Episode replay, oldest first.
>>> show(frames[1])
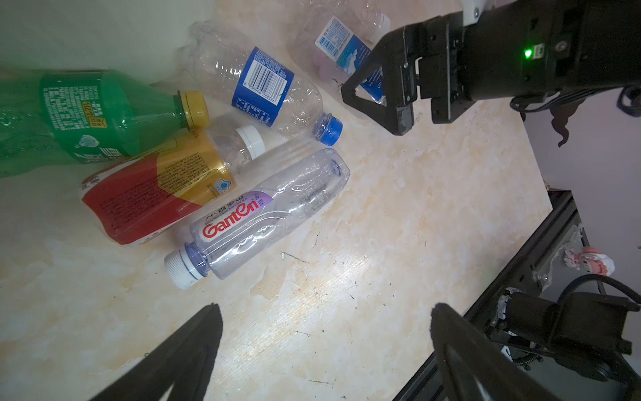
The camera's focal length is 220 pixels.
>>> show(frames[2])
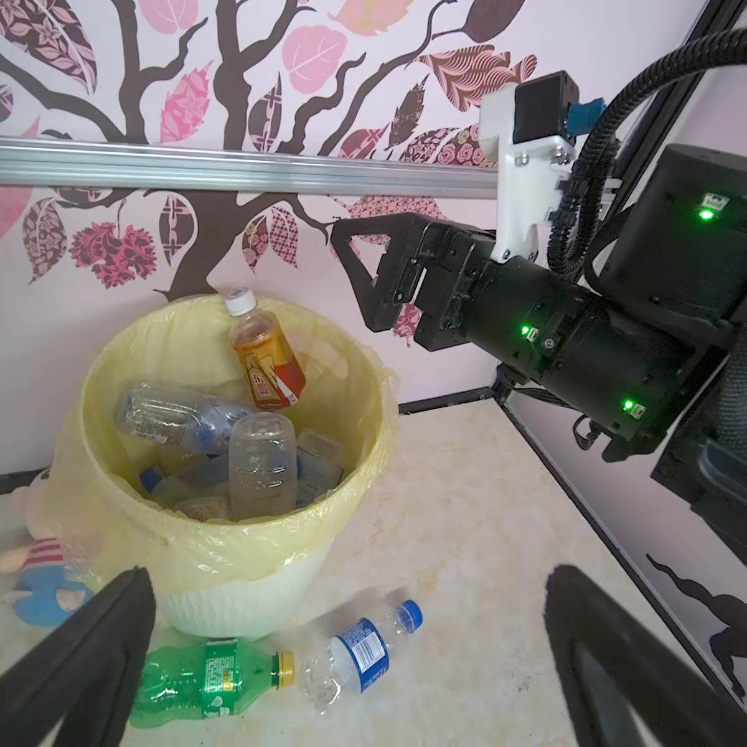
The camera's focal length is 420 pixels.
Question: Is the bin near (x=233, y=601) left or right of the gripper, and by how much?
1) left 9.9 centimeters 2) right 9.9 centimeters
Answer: 1

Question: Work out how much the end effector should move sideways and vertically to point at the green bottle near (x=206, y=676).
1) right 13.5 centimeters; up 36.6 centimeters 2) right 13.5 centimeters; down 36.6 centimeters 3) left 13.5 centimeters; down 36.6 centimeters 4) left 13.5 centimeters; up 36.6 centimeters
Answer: 3

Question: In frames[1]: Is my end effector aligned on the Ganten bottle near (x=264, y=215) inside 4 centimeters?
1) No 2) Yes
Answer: 1

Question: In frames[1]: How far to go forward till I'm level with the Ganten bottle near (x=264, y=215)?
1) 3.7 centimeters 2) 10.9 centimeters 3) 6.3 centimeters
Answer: 2

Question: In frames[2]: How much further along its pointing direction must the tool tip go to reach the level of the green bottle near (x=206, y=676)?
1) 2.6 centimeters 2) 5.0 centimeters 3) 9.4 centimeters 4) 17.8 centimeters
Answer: 4

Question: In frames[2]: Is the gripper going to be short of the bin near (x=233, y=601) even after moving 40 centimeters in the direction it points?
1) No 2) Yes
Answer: 1

